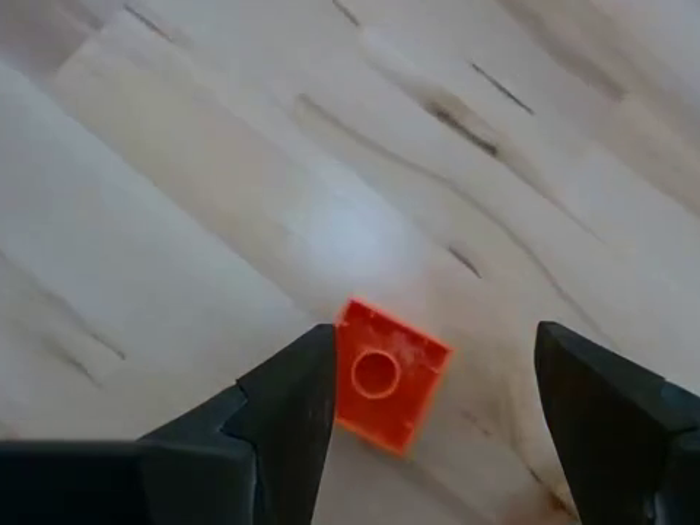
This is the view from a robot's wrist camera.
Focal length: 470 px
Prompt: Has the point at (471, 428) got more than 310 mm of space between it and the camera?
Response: nope

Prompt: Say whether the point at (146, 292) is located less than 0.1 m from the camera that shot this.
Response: nope

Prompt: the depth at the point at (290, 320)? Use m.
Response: 0.148 m

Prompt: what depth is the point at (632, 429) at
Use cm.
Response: 6.4 cm

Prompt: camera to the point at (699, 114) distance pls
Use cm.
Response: 15.8 cm

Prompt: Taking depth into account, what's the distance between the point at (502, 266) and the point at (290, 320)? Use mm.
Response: 69 mm

